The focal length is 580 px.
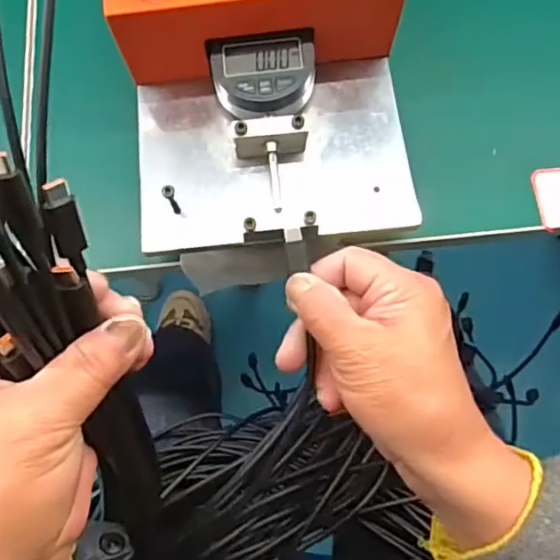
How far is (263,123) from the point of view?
29.3cm

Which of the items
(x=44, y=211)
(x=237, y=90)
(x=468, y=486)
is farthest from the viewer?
(x=237, y=90)

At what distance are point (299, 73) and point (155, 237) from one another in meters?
0.116

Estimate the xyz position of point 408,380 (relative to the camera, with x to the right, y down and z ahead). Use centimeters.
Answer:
(5.2, 4.0, 24.8)

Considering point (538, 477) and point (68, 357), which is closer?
point (68, 357)

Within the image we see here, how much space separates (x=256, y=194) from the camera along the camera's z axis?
0.309m

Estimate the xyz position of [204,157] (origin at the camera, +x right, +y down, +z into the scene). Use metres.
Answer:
(-0.043, -0.069, 0.317)

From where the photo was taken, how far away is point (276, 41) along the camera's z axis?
0.297 m

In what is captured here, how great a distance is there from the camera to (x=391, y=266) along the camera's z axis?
27.4 centimetres

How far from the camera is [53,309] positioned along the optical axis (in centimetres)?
19.4

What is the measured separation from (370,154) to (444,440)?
0.151 metres

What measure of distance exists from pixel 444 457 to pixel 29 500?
15.9 cm

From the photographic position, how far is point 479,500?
25.1 centimetres

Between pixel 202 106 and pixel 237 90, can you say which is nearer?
pixel 237 90

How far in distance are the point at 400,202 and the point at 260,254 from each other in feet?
0.267

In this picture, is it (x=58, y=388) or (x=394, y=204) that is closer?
(x=58, y=388)

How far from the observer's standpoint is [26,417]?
18.3cm

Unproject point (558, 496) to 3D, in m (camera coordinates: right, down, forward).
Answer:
(0.112, 0.086, 0.254)

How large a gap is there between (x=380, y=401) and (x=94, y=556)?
5.57 inches

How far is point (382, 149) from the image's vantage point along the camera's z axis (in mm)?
317

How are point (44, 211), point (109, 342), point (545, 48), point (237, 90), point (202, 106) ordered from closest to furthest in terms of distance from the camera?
point (44, 211) < point (109, 342) < point (237, 90) < point (202, 106) < point (545, 48)

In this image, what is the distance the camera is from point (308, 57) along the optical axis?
0.968 feet
